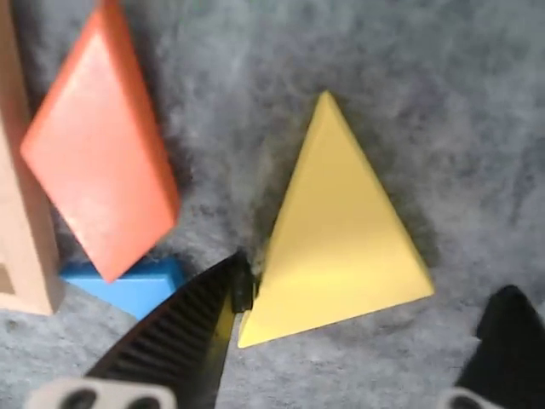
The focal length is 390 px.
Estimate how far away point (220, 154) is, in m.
0.088
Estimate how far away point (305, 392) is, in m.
0.187
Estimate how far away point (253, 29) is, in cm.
6.8
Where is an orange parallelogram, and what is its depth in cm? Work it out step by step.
Position in the image: (98, 179)
Edges: (27, 165), (157, 125)
Size in the image = sqrt((157 - 27)**2 + (165 - 125)**2) = 136 px
True size ~ 2.8 cm
Distance = focal length * true size / size in the image = 390 * 2.8 / 136 = 8.0 cm
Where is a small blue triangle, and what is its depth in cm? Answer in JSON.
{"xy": [129, 285], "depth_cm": 11.6}
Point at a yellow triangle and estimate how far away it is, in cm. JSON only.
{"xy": [336, 231], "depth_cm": 9.6}
